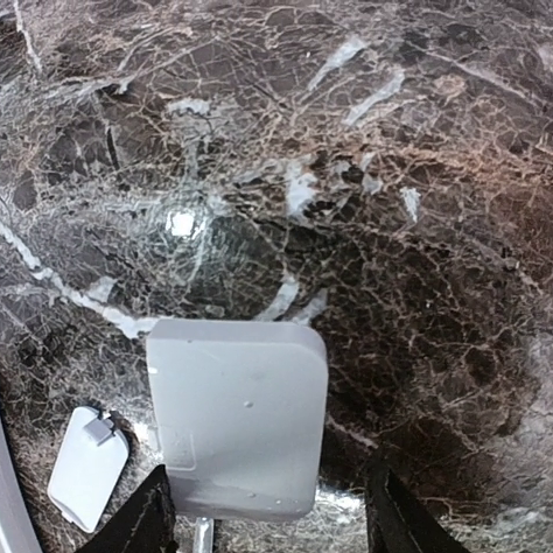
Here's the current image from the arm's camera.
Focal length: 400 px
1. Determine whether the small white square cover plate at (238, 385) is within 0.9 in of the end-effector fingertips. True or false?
false
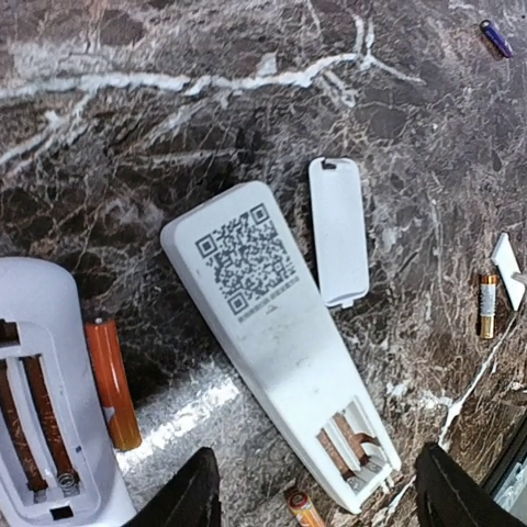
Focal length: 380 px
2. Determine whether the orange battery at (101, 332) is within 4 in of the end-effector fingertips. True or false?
true
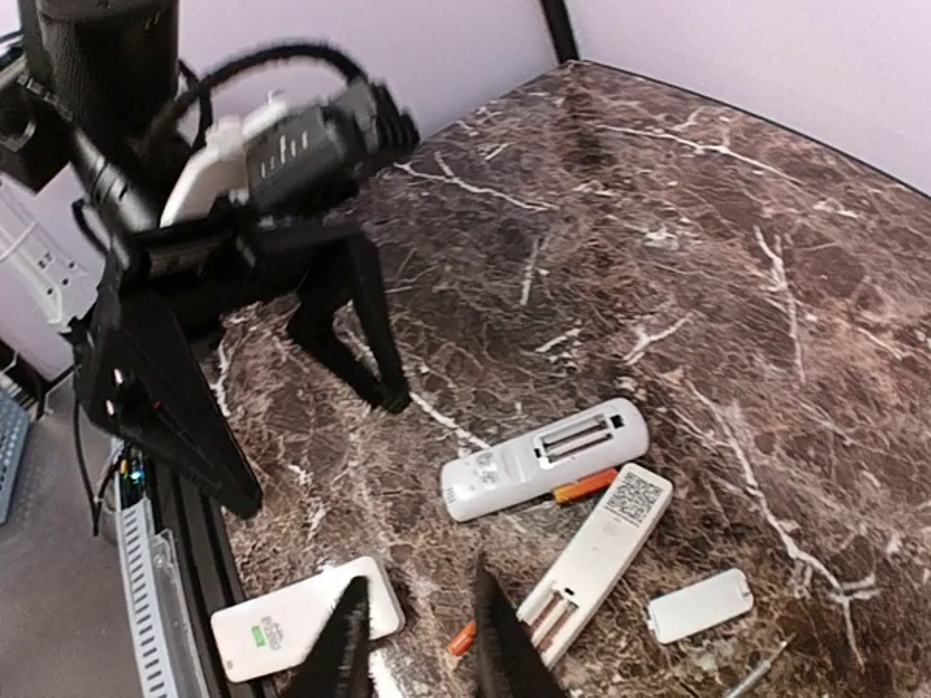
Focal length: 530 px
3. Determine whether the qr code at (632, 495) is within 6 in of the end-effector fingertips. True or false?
false
